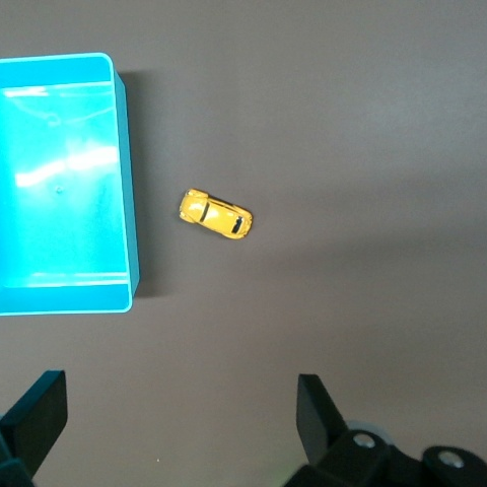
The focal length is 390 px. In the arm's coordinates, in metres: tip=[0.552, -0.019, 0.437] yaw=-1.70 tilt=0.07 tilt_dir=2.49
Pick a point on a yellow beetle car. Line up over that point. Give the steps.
Yellow beetle car: pixel (202, 208)
Spot straight below the gripper: (210, 245)
Error right in the image ≈ -0.011 m
Error up in the image ≈ 0.058 m
Image right, in the arm's axes = (cos(yaw), sin(yaw)) = (cos(-1.70), sin(-1.70)) = (-0.129, -0.992)
Image up, in the arm's axes = (-sin(yaw), cos(yaw)) = (0.992, -0.129)
Move = error right × image right + error up × image up = -0.011 × (-0.129, -0.992) + 0.058 × (0.992, -0.129) = (0.059, 0.003) m
Target = tip + move = (0.552, -0.019) + (0.059, 0.003) = (0.611, -0.016) m
Distance to move = √(0.059² + 0.003²) = 0.059 m
Lined up before moving (within 0.02 m)? 0.059 ≥ 0.02, so no
